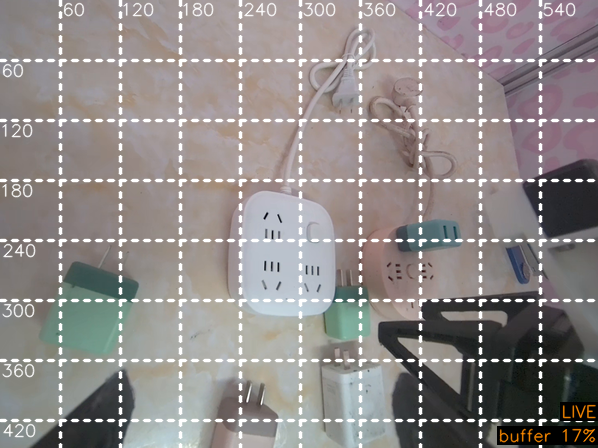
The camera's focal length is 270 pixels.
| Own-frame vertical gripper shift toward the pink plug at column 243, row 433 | Down |
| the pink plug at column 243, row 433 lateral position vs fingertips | 0.4 inches to the left |
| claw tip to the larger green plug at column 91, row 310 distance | 4.9 inches |
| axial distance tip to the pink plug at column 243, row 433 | 2.1 inches |
